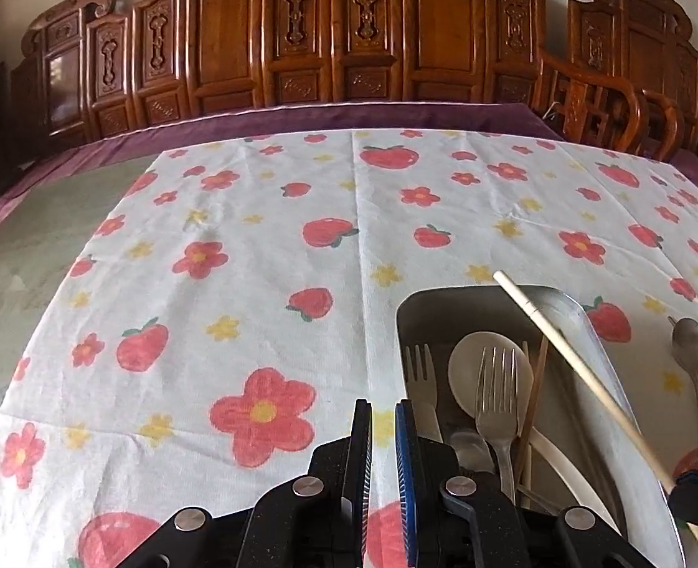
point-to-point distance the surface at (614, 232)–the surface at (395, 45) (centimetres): 97.3
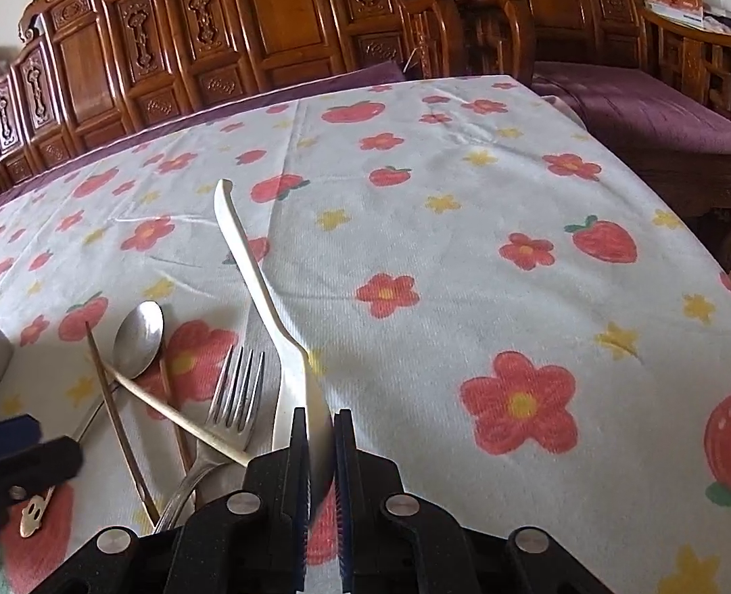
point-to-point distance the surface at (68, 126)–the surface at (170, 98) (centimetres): 43.2
